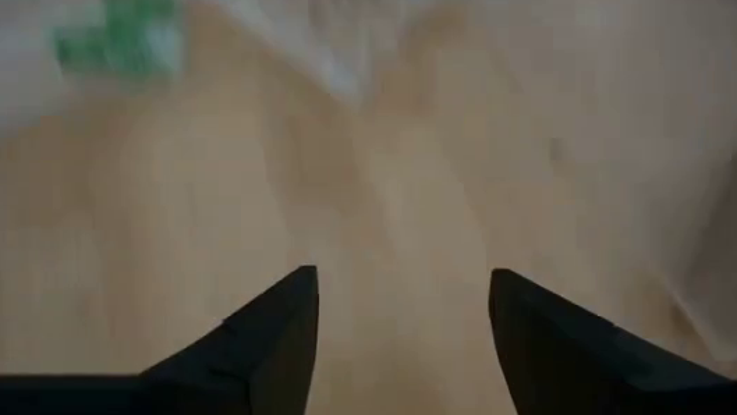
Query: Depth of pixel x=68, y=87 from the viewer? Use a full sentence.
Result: Pixel x=68, y=87 lies at roughly 9.4 inches from the camera.
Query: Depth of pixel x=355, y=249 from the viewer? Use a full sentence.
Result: The distance between the camera and pixel x=355, y=249 comes out to 8.4 inches.
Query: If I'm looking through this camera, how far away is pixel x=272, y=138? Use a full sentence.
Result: The depth at pixel x=272, y=138 is 9.2 inches.
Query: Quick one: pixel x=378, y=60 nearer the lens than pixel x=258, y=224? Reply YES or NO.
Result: NO
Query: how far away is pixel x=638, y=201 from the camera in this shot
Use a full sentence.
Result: In camera coordinates, pixel x=638, y=201 has a depth of 8.9 inches.
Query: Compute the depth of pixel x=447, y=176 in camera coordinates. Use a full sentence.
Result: The estimated depth of pixel x=447, y=176 from the camera is 9.0 inches.
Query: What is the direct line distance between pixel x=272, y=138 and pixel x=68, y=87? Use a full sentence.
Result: The segment joining pixel x=272, y=138 and pixel x=68, y=87 has a length of 4.5 inches.
